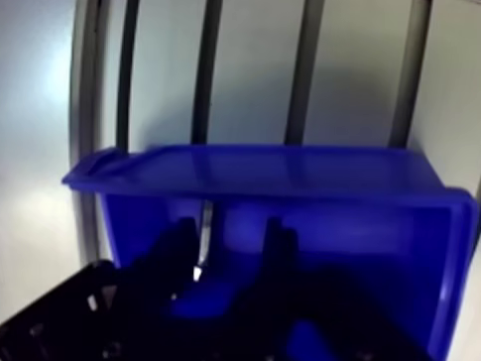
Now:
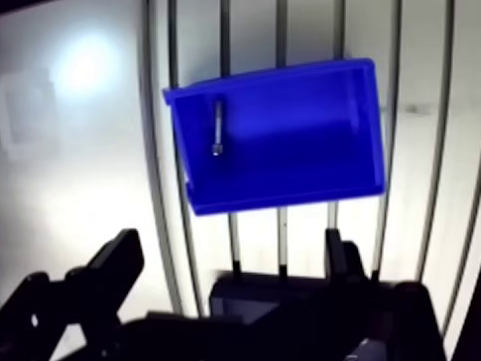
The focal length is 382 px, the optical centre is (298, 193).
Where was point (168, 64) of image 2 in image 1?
[115, 112]
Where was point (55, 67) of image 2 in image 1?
out of view
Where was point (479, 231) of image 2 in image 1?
out of view
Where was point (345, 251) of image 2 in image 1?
moved
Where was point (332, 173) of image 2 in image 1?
hidden
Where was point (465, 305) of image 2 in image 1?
out of view
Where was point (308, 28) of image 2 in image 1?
[353, 85]
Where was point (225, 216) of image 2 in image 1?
hidden
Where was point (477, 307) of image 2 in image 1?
out of view
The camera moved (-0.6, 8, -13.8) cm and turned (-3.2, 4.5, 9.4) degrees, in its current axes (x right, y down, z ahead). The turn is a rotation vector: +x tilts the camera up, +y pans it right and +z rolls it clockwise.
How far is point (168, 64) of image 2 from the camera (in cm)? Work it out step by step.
In image 1: (115, 112)
Lens distortion: too large to triangulate
Depth ≈ 32.1 cm
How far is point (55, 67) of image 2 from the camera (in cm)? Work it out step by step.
In image 1: out of view, so can't triangulate
Depth ≈ 31.1 cm
